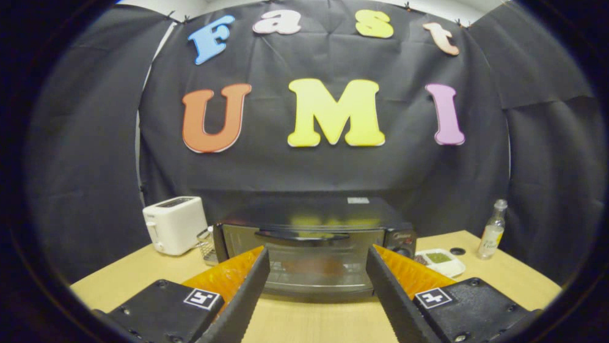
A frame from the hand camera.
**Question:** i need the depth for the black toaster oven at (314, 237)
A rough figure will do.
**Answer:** 0.28 meters or so.

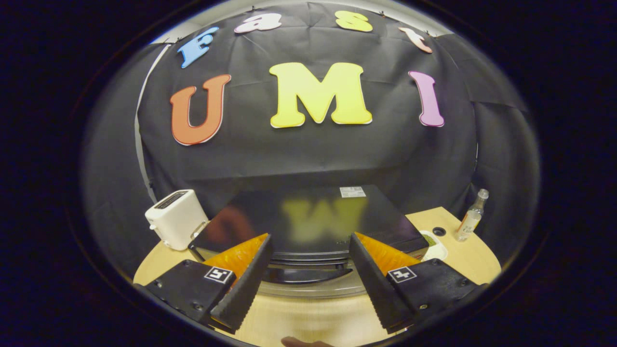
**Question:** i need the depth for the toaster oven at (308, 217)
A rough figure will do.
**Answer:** 0.24 meters or so.

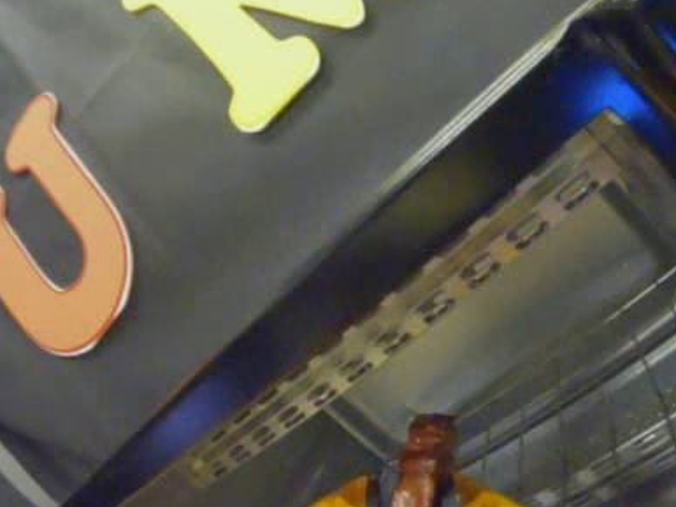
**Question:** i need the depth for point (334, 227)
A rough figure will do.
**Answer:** 0.53 meters or so.

